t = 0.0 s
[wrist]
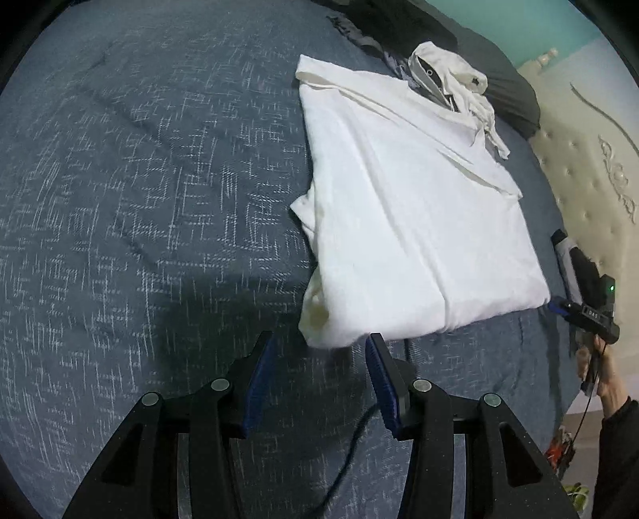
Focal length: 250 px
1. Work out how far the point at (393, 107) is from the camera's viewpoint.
approximately 25.0 cm
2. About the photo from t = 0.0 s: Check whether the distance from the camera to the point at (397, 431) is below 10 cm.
yes
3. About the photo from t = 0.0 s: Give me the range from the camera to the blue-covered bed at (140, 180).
approximately 11.3 cm
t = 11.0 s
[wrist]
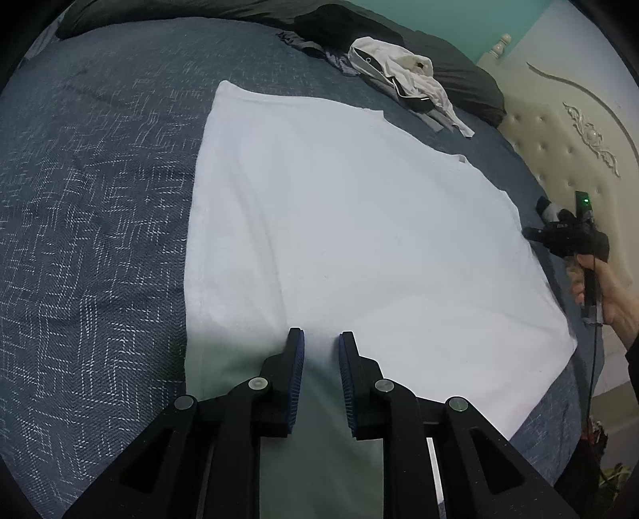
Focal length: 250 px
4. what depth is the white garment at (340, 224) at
approximately 16.0 cm
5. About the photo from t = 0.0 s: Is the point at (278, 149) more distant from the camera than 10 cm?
yes
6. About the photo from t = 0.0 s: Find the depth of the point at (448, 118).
approximately 32.6 cm
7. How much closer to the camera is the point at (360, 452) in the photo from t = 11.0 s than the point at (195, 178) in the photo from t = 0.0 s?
3.1 cm
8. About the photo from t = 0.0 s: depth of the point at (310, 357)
approximately 14.3 cm
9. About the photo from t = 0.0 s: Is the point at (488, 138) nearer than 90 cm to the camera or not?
yes
